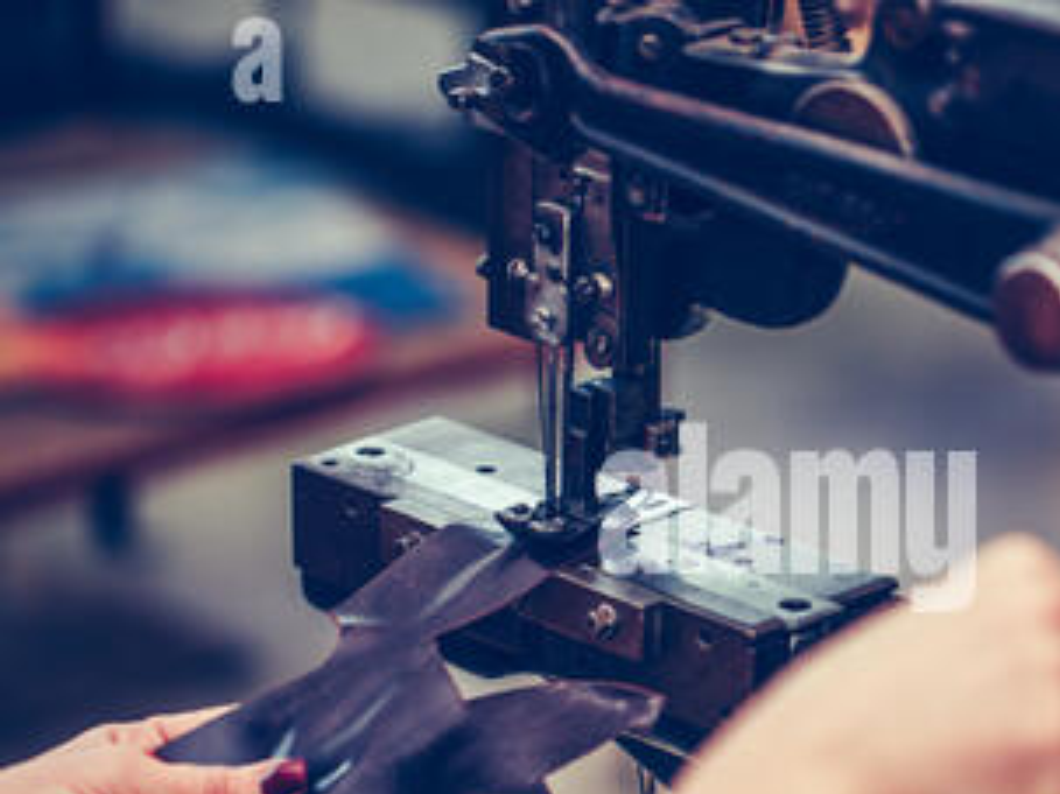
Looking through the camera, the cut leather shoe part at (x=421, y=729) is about 1247 millimetres away.
